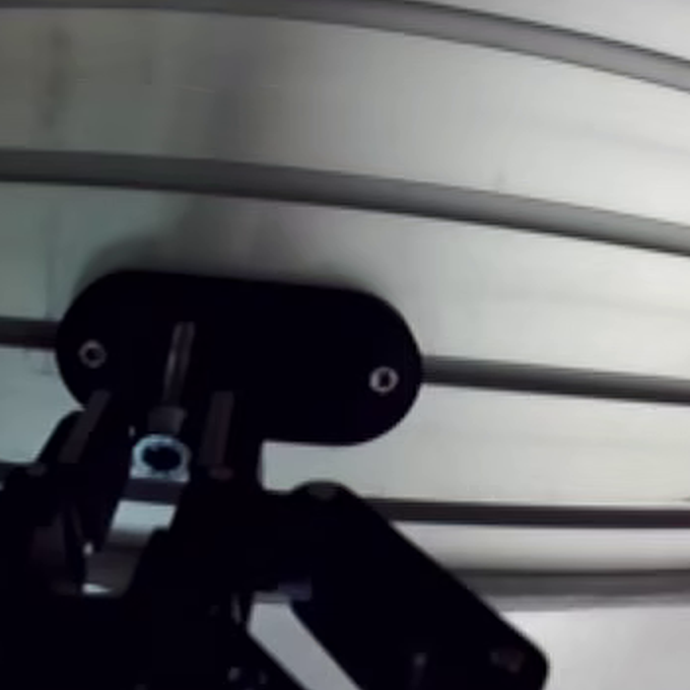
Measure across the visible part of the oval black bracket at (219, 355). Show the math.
Real span ≈ 10.3 cm
Opposite edges: (58, 341), (419, 374)
Span in pixels = √((419 − 58)² + (374 − 341)²) = 363 px
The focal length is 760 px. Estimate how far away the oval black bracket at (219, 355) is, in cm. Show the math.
Distance from the camera = focal length × real span ÷ span in pixels = 760 × 10.3 ÷ 363 = 21.6 cm
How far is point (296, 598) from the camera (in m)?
0.127
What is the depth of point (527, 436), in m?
0.232
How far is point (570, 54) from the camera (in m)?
0.195
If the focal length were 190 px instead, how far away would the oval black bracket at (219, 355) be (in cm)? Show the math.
Distance from the camera = focal length × real span ÷ span in pixels = 190 × 10.3 ÷ 363 = 5.4 cm
